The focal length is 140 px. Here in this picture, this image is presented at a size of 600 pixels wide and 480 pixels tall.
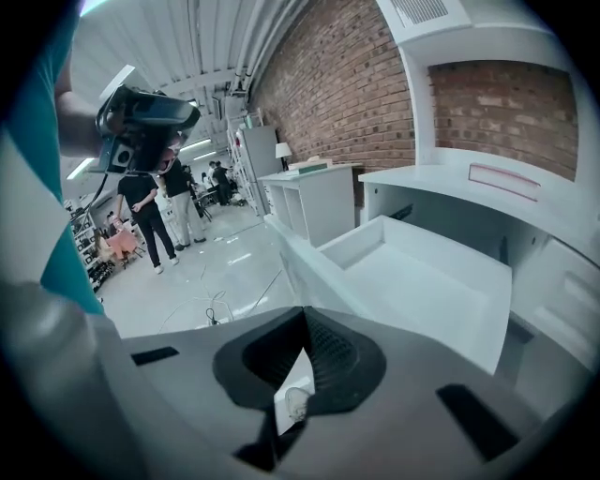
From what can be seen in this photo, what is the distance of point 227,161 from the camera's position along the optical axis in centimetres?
495.2

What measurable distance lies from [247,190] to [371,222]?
11.287 ft

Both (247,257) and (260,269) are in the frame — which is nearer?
(260,269)

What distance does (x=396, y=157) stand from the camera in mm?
743

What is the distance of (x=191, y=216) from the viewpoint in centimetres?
203.1

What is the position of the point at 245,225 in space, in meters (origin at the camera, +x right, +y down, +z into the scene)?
(-1.058, -0.267, 2.437)

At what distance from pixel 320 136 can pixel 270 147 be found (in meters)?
1.050

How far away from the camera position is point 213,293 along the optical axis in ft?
3.657

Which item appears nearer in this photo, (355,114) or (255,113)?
(355,114)

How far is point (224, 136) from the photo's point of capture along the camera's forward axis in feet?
14.433

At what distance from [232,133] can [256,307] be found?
8.970 ft

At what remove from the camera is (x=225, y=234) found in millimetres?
2249

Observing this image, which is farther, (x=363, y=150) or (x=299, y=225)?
(x=299, y=225)

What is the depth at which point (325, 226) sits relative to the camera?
1.060m

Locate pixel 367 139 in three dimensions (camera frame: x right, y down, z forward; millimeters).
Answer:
(456, -726, 848)

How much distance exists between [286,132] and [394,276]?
223.5 centimetres

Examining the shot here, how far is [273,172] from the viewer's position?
212.0cm
